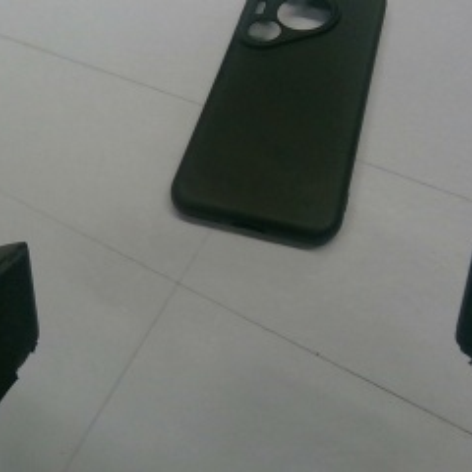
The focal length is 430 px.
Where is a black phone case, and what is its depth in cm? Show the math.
Location: (262, 177)
Edge pixels: (209, 96), (361, 127)
Apparent span = sqrt((361 - 209)^2 + (127 - 96)^2) = 155 px
True span: about 7.6 cm
Distance = focal length * true span / apparent span = 430 * 7.6 / 155 = 21.1 cm
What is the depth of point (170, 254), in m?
0.19
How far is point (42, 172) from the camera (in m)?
0.22
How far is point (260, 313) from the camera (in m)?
0.18
